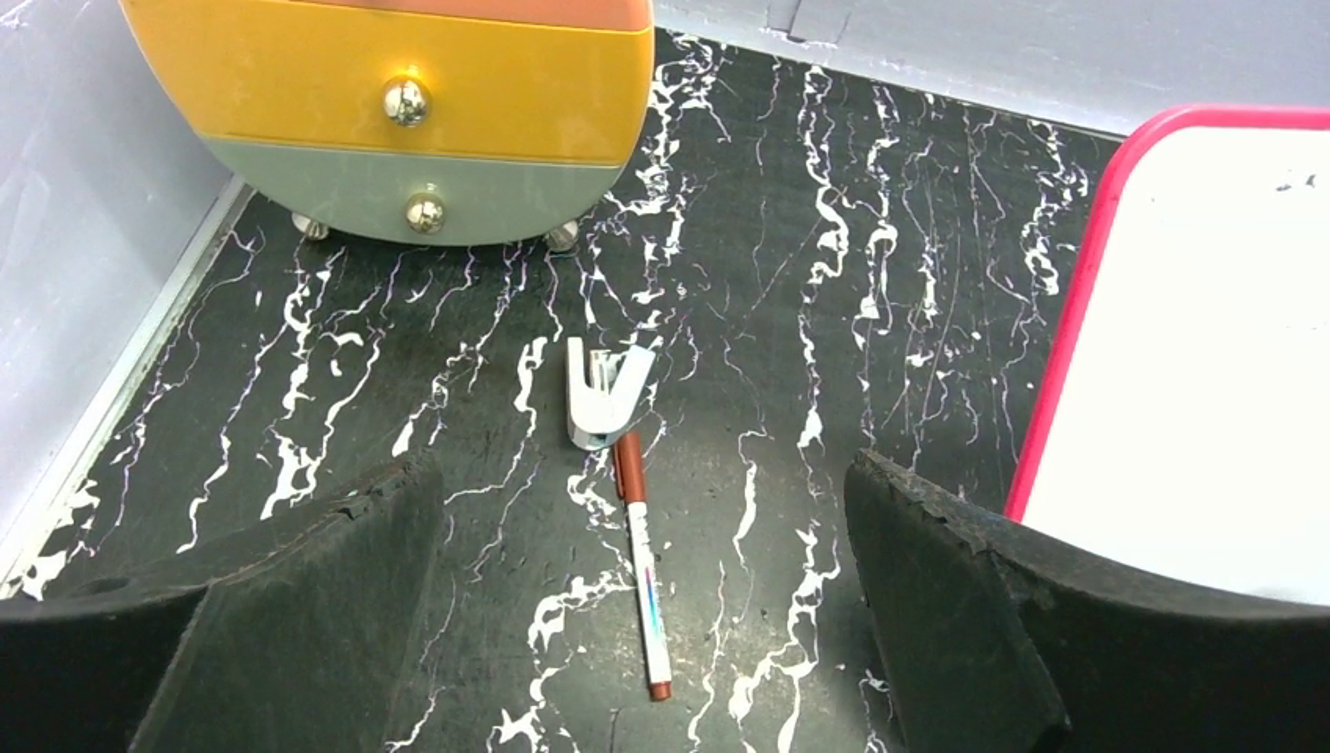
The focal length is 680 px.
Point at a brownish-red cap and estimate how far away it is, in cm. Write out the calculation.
Position in the image: (629, 482)
Endpoints: (625, 434), (632, 501)
Span in the image = sqrt((632 - 625)^2 + (501 - 434)^2) = 67 px
Physical span ≈ 3.9 cm
Depth = focal length * physical span / span in the image = 680 * 3.9 / 67 = 39.6 cm
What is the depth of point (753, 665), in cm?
35.1
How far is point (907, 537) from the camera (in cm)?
11.3
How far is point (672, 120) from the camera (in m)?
0.53
